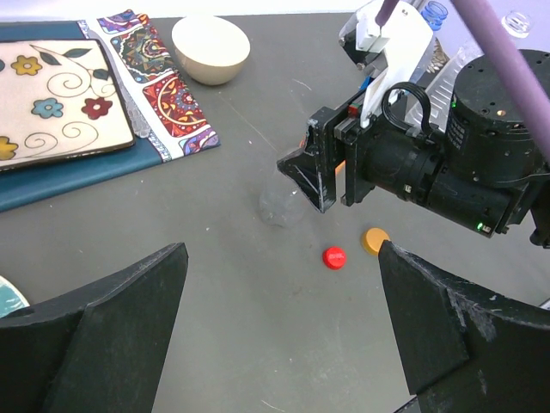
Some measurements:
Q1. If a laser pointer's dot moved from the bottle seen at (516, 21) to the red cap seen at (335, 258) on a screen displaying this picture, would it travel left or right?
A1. left

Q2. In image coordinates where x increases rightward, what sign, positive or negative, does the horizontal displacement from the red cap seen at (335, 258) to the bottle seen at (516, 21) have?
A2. positive

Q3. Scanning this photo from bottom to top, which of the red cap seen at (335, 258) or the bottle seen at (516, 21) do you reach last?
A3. the bottle

